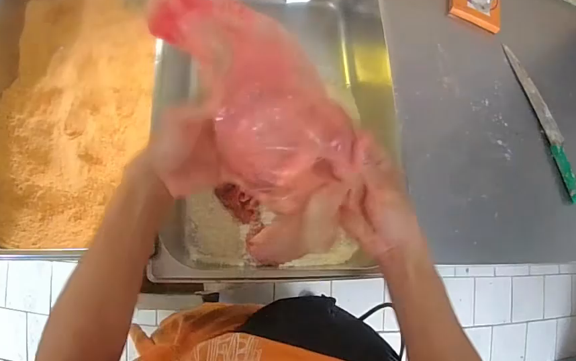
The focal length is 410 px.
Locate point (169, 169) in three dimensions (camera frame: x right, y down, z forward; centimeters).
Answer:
(-10.7, -1.1, 36.3)

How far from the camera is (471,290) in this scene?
1444mm

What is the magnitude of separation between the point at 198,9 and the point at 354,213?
0.220 meters

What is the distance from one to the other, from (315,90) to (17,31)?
1.890 ft

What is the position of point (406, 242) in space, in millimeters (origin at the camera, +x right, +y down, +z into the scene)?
(111, 57, 373)

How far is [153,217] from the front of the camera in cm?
37.2

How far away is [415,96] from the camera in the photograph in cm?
70.3

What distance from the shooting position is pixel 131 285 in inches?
13.83

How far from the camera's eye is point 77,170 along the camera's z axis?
1.798 feet

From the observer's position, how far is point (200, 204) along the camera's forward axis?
583mm

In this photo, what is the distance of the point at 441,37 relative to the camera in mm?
746

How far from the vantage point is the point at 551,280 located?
148.9 cm

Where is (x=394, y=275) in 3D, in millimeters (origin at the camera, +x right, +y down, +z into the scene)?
(105, 92, 390)

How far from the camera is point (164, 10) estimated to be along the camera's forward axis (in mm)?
331
